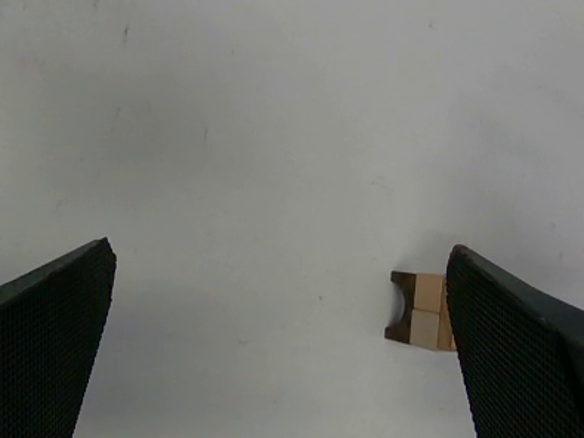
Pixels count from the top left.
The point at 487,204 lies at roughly 58.9cm from the camera.
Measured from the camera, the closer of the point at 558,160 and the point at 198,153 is the point at 198,153.
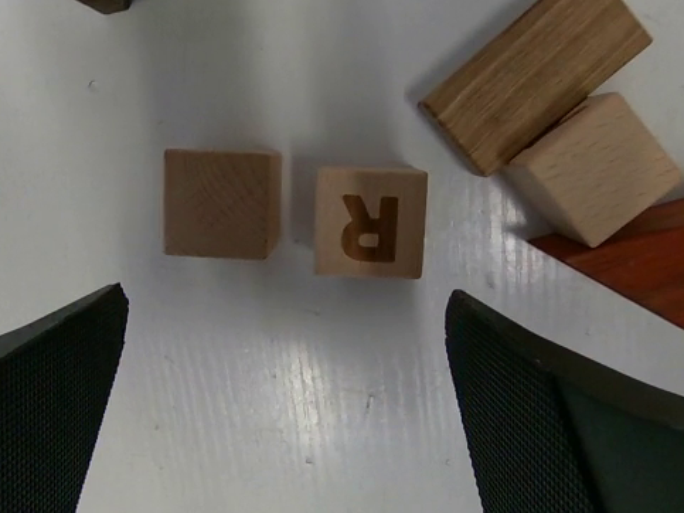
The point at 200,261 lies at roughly 18.5cm from the camera.
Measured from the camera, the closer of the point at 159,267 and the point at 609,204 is the point at 609,204.
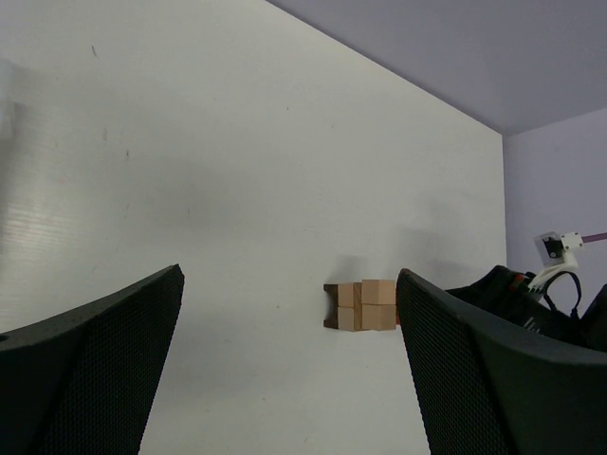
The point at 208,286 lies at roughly 42.3cm from the camera.
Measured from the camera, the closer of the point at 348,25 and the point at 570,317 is the point at 570,317.
